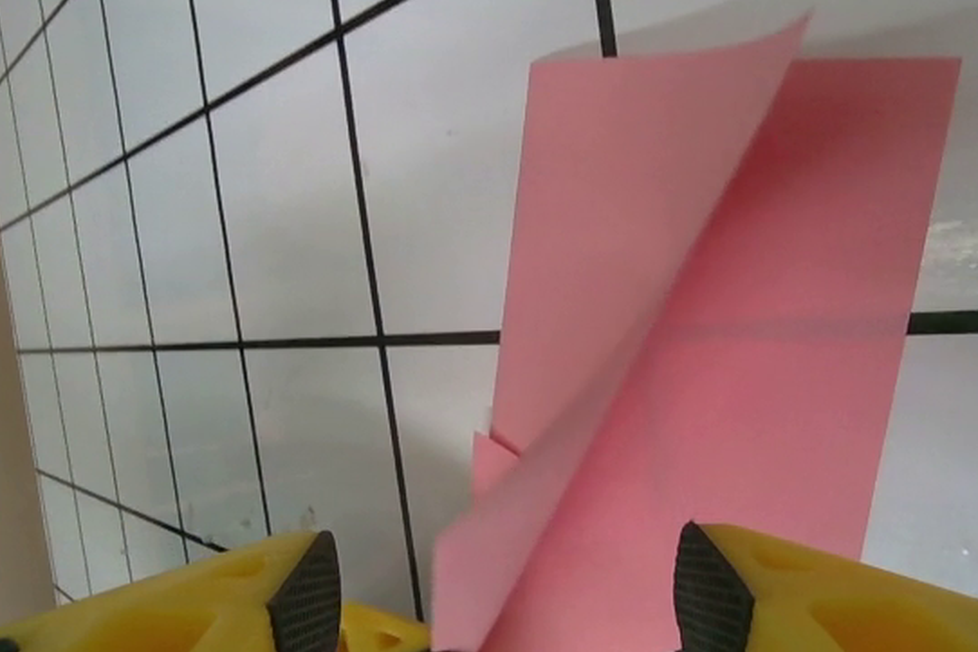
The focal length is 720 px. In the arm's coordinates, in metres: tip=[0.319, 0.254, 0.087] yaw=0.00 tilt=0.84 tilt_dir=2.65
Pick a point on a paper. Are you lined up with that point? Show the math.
Paper: pixel (702, 338)
Where the gripper would land if it went straight down: (764, 439)
Offset right in the picture ≈ -0.014 m
Offset up in the picture ≈ 0.020 m
Picture right, in the arm's axes = (cos(yaw), sin(yaw)) = (cos(0.00), sin(0.00)) = (1.000, 0.000)
Picture up, in the arm's axes = (-sin(yaw), cos(yaw)) = (0.000, 1.000)
Move = offset right × picture right + offset up × picture up = -0.014 × (1.000, 0.000) + 0.020 × (0.000, 1.000) = (-0.014, 0.020) m
Goal = tip + move = (0.319, 0.254) + (-0.014, 0.020) = (0.305, 0.274) m
Distance to move = √((-0.014)² + 0.020²) = 0.024 m
Lined up (within 0.02 m)? 0.024 ≥ 0.02, so no
